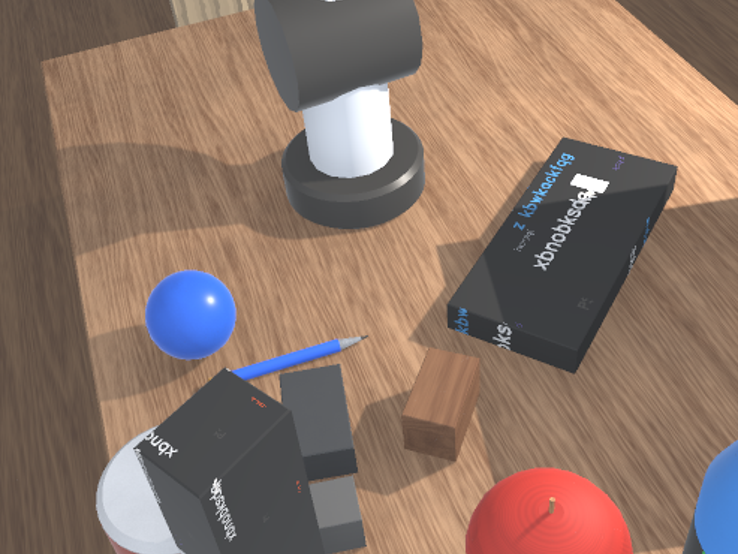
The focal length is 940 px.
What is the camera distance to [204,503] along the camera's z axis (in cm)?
33.5

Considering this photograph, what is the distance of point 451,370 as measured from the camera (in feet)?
1.877

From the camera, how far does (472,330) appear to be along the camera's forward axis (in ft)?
2.068

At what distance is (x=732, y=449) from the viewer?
1.230ft

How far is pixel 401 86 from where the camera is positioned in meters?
0.856

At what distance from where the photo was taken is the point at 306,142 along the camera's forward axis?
2.456ft

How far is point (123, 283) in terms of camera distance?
0.702 m

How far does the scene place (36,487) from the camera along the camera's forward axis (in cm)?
154.3

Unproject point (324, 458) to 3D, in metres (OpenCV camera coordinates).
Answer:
(-0.026, 0.106, 0.552)

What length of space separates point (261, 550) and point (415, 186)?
394mm

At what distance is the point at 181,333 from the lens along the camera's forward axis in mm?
603

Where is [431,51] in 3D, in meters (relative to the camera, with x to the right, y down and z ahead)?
(0.060, -0.215, 0.893)

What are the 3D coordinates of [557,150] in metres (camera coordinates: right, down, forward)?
(0.147, -0.098, 0.731)
